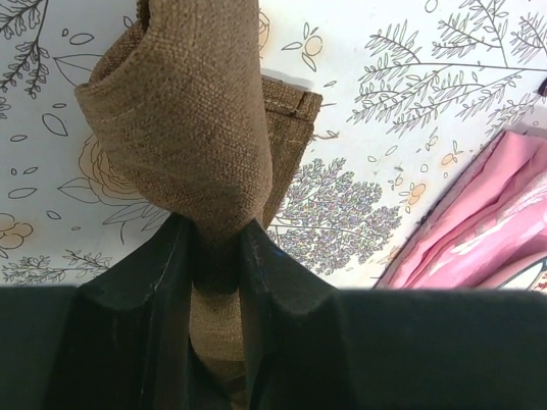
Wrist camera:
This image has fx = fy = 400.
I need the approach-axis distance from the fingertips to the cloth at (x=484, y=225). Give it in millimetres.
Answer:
Close to 55mm.
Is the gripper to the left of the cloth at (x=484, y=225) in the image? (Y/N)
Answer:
Y
